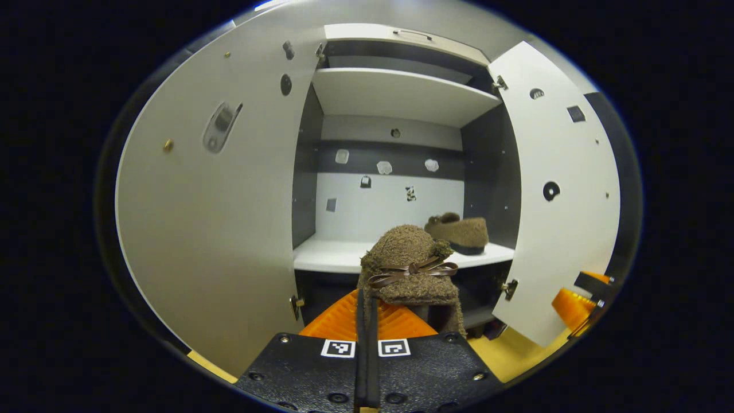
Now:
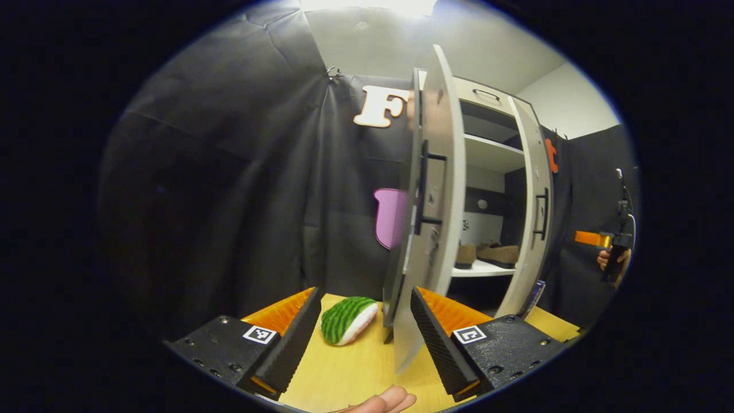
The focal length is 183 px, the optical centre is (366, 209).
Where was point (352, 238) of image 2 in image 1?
hidden
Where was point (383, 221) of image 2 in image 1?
hidden
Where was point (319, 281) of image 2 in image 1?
hidden
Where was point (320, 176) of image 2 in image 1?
hidden
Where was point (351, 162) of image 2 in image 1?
hidden
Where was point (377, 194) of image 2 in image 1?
hidden
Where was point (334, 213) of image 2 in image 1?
hidden
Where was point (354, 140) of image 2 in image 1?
hidden
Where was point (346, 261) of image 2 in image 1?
hidden
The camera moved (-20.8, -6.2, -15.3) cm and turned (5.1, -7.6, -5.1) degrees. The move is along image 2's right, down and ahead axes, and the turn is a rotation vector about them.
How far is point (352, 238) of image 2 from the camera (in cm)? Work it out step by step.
Match in image 1: hidden, so can't triangulate
Depth ≈ 79.3 cm
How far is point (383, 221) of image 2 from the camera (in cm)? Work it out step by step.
Match in image 1: hidden, so can't triangulate
Depth ≈ 77.5 cm
